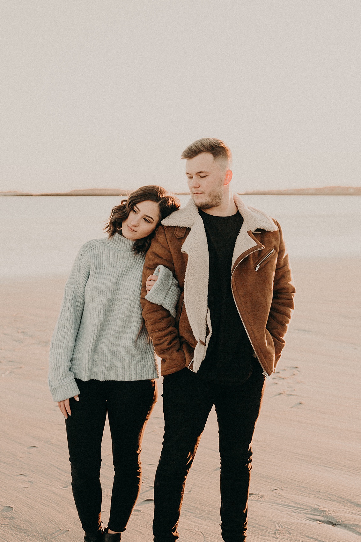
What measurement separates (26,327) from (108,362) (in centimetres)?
468

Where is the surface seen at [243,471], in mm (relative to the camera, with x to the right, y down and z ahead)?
(272, 859, 2296)

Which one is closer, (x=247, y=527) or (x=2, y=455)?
(x=247, y=527)

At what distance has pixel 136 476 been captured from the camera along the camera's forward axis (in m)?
2.34

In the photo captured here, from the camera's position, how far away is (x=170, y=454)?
7.18 feet

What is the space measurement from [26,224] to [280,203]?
47.7 metres

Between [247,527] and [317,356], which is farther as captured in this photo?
[317,356]

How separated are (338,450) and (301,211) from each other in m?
44.7

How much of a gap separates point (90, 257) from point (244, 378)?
82cm

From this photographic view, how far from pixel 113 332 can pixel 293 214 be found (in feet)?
129

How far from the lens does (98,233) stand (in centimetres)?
2090

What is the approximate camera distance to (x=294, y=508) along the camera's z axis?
2.79 meters

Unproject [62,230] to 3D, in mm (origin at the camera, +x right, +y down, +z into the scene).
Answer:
(-5249, -1783, 23950)

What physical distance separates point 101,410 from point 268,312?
82cm

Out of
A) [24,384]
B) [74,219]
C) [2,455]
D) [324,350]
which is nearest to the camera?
[2,455]

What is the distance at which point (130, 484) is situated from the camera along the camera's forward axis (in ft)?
7.62

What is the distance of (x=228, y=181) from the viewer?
2.29 meters

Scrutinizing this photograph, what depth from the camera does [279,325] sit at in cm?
237

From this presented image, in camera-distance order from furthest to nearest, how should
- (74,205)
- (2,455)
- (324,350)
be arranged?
(74,205) → (324,350) → (2,455)

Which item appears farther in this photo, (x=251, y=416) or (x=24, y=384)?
(x=24, y=384)

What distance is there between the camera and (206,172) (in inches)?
87.5

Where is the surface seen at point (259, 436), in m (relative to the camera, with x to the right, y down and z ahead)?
(0.54, 1.13, 3.68)

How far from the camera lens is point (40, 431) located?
3.75m
